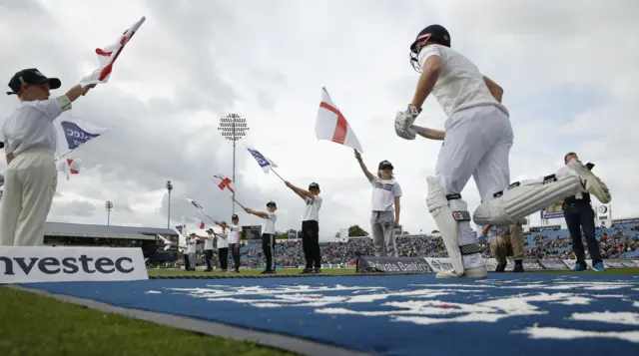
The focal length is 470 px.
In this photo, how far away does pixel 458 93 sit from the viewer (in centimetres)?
441

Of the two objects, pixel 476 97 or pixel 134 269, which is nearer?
pixel 476 97

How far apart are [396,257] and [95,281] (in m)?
4.88

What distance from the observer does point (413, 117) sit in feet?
13.5

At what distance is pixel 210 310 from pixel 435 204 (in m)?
2.78

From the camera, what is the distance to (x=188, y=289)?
3.51m

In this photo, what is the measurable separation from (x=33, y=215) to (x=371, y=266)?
180 inches

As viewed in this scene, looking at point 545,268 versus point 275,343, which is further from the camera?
point 545,268

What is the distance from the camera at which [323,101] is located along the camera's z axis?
6594 millimetres

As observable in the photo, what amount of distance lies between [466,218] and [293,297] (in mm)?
2217

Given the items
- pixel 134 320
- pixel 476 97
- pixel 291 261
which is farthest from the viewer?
pixel 291 261

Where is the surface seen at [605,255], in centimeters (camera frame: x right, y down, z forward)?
(1906, 519, 3147)

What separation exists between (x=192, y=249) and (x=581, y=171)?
18.8 metres

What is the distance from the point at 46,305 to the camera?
232 cm

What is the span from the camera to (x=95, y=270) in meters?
4.97

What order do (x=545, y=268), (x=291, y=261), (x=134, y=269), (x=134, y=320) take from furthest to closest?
(x=291, y=261) > (x=545, y=268) > (x=134, y=269) > (x=134, y=320)

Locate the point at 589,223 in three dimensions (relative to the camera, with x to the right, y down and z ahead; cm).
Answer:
(405, 69, 708)

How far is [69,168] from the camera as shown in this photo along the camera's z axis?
916 cm

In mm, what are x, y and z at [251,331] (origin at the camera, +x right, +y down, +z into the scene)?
(-222, 500, 1535)

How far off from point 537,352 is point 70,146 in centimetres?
620

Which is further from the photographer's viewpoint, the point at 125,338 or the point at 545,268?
the point at 545,268

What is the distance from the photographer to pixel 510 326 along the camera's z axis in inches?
59.0

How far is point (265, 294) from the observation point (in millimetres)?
2955
